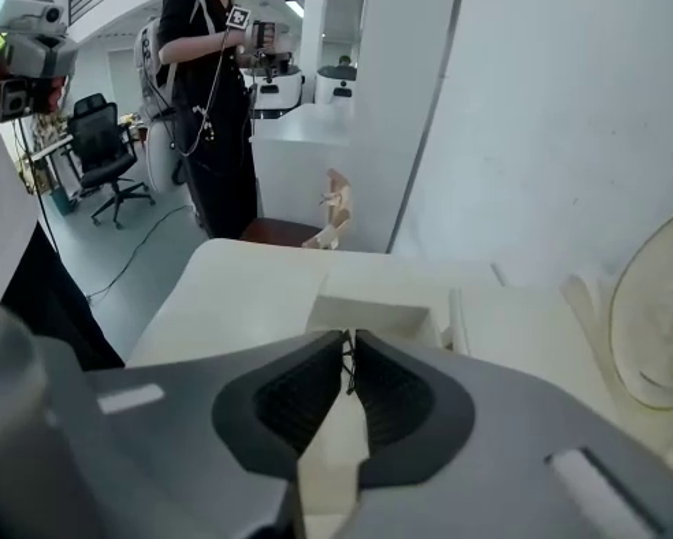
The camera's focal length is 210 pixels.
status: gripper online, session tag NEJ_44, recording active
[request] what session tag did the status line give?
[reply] The session tag is NEJ_44.
[request] what depth is the point near (371, 309) at
[centimetres] Just the number.
[reply] 18.4
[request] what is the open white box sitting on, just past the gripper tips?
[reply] It's on the white table.
[request] how far is the point near (371, 309) from the surface at (203, 112) in real life
[centimetres] Just the number.
[reply] 91.7
[request] What depth does the camera see the surface at (530, 153) at? [centimetres] Just the number.
[reply] 20.6
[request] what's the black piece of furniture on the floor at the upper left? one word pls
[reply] Chair
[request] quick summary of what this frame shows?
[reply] A gripper is over a white table with an open box on it, while a person in black stands behind holding a device in a room with an office chair.
